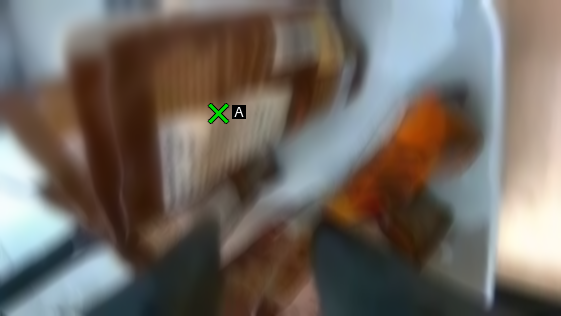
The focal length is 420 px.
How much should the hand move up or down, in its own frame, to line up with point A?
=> Up by 1.7 cm.
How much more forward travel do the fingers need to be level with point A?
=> 5.7 cm.
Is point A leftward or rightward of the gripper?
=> Left.
